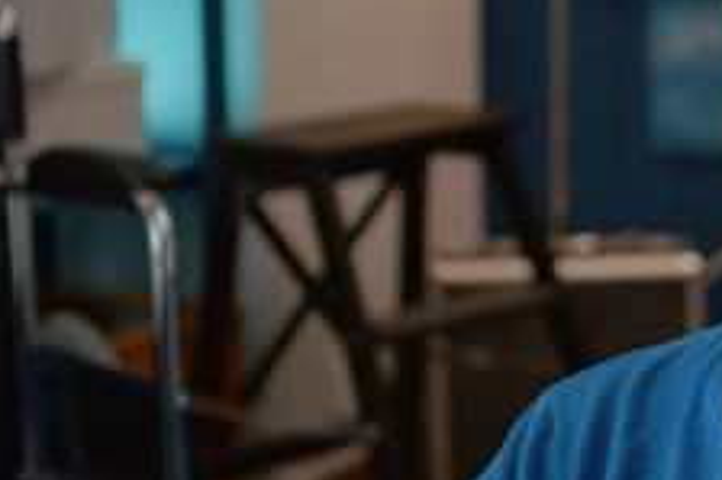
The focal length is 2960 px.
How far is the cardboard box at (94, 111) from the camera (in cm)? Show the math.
Endpoints: (25, 106), (143, 106)
Real size ≈ 15.6 cm
Apparent size = 143 - 25 = 118 px
Distance from the camera = focal length × real size / apparent size = 2960 × 15.6 / 118 = 391.3 cm
